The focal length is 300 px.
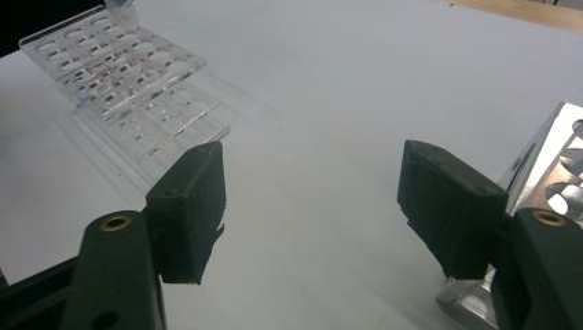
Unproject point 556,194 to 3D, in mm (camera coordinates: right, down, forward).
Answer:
(109, 12, 122)

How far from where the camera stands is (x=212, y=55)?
34.2 centimetres

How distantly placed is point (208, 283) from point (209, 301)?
0.011 metres

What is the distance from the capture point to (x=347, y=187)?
0.219 metres

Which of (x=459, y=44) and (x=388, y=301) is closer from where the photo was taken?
(x=388, y=301)

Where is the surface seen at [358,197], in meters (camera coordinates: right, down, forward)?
(0.048, 0.023, 0.212)

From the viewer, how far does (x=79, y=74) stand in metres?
0.218

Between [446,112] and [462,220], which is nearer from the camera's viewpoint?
[462,220]

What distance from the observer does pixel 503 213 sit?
0.071 metres

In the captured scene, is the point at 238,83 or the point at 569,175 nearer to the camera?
the point at 569,175

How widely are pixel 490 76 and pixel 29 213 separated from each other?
410mm

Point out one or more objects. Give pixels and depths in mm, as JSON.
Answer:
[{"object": "metal rack", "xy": [557, 147], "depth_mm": 136}]

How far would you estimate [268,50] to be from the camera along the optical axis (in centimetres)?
33.9

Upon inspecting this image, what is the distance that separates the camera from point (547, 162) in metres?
0.131

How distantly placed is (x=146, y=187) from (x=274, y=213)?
0.343 ft

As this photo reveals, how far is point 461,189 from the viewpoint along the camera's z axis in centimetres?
7.3

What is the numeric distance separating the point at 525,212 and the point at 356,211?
0.141 metres

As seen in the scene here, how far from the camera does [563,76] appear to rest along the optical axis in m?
0.271
